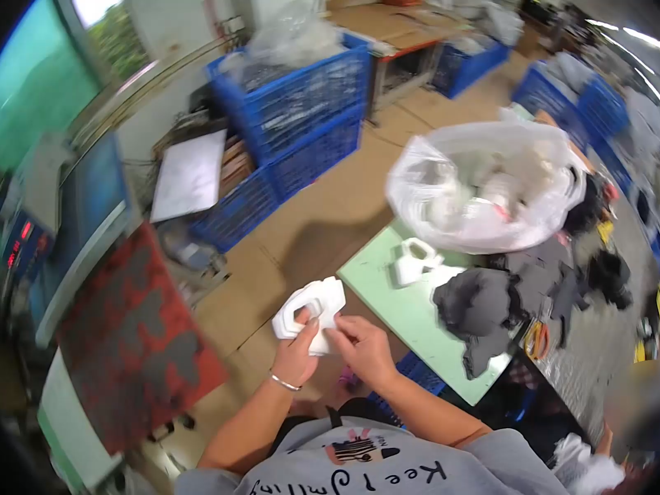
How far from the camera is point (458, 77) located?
1583 mm

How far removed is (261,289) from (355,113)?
1137mm

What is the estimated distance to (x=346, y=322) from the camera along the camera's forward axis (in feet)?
1.25

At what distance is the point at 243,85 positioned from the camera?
2.717ft

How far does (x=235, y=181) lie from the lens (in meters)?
1.09

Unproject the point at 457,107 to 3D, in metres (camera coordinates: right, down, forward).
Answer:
(1.188, -1.319, 1.900)

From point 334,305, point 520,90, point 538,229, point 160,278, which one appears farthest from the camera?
point 520,90

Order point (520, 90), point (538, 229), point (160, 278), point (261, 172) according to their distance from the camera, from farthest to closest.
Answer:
point (520, 90) > point (261, 172) > point (160, 278) > point (538, 229)

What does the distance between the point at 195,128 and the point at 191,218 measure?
463 millimetres

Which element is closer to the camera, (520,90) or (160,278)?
(160,278)

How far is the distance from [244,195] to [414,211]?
90.8 cm

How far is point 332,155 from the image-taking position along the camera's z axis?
4.885 ft

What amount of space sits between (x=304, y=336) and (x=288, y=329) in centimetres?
2.6

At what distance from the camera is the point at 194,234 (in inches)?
45.01

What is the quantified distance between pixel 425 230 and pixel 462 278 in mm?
155

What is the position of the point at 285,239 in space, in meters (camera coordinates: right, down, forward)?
(-0.259, -0.047, 1.478)

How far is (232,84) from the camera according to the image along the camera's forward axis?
2.806 ft

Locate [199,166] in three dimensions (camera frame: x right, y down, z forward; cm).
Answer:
(-62.1, -37.2, 103.8)

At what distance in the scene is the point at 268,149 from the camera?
109.6 centimetres

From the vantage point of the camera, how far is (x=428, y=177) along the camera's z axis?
681 mm

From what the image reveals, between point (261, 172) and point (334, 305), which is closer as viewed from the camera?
point (334, 305)

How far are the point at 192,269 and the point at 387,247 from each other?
1.13 meters
